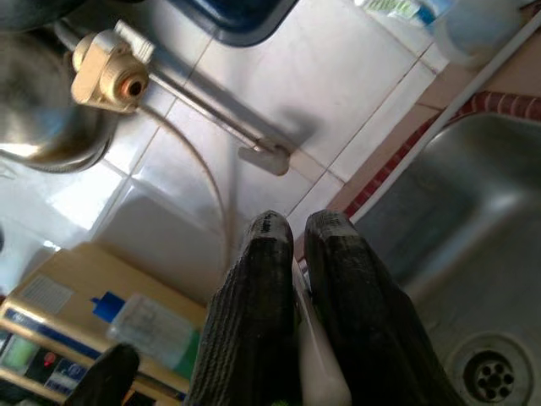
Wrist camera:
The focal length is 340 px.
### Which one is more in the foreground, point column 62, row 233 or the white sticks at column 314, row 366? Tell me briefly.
It looks like the white sticks at column 314, row 366 is nearer.

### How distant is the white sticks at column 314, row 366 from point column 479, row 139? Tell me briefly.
roughly 38.7 centimeters

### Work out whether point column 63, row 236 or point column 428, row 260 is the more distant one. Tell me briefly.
Farther: point column 63, row 236

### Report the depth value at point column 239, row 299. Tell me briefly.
It's about 6.1 centimeters away.

